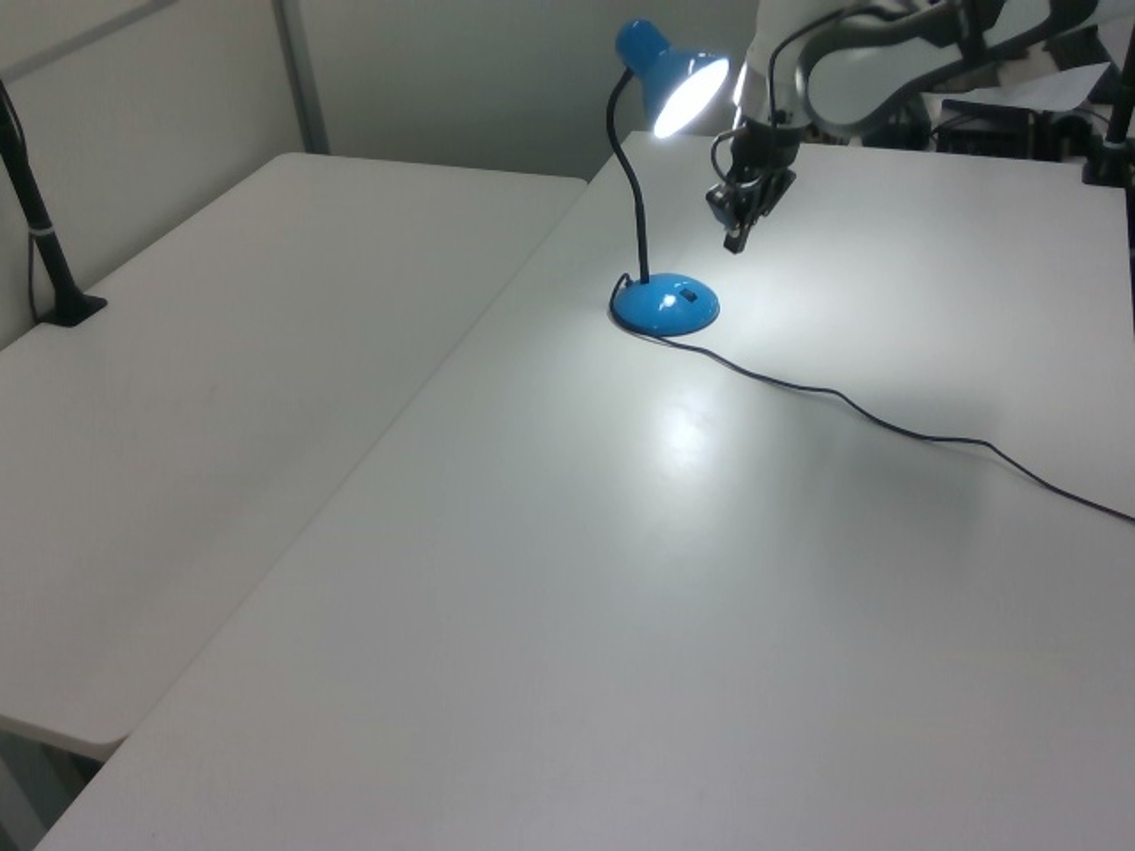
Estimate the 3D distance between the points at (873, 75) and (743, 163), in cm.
23.0
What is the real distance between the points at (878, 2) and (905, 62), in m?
0.116
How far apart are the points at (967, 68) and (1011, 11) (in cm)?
5.6
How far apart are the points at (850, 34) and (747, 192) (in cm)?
26.4
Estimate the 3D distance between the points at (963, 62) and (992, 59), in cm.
2.3
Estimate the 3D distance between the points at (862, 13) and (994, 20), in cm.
14.4
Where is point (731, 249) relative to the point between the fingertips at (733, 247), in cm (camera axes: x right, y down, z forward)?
-0.4, 0.5, -1.5
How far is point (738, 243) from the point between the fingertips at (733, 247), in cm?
2.0
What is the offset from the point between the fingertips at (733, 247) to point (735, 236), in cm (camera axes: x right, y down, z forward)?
-0.2, -0.8, -2.8
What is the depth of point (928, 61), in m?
0.931
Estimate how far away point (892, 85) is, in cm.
95.3
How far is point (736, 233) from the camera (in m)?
1.251
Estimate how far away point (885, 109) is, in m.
0.970
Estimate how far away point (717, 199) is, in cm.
118.6
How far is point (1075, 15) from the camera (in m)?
0.876
